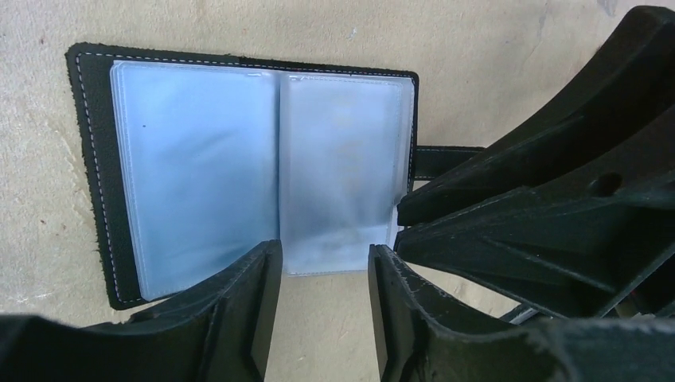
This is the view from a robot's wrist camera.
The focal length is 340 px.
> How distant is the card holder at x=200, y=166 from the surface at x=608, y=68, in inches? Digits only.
6.3
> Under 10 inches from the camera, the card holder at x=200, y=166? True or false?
True
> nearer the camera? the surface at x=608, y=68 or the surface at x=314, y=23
surface at x=608, y=68
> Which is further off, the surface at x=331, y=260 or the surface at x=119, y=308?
surface at x=331, y=260
